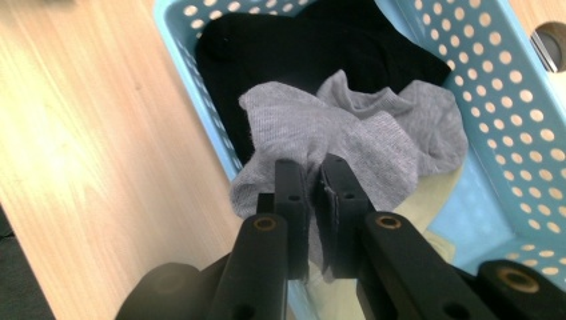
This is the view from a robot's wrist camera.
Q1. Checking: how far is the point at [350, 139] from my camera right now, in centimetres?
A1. It's about 13.7 centimetres away.

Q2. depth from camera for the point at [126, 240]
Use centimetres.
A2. Roughly 25.4 centimetres.

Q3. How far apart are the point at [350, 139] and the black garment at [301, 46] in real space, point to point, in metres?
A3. Somewhere around 0.146 metres.

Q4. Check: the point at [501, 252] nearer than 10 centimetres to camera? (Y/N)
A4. N

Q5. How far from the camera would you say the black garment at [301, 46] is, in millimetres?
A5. Close to 252 millimetres.

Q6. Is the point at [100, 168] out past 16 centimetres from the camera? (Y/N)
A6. Y

